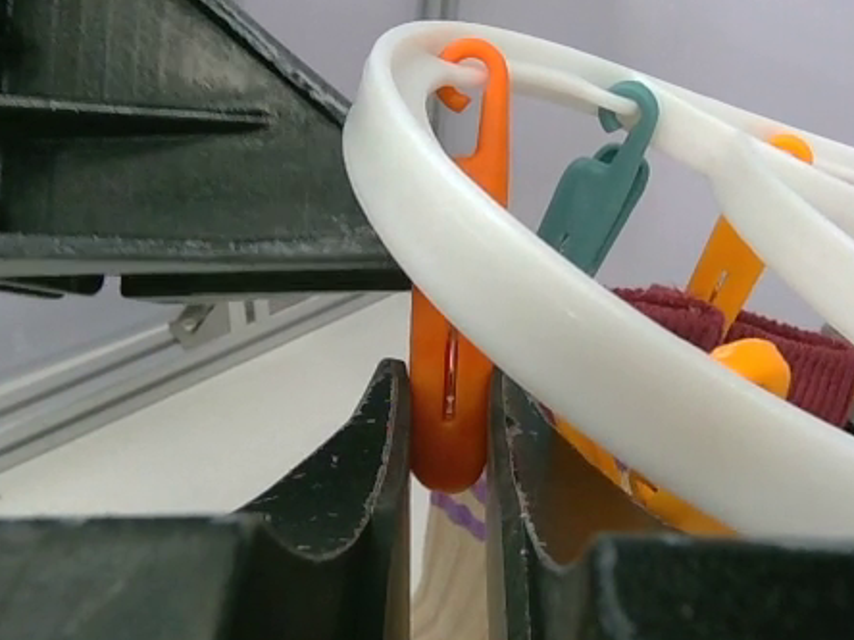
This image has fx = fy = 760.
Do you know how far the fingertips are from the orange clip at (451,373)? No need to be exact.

That's about 2 centimeters.

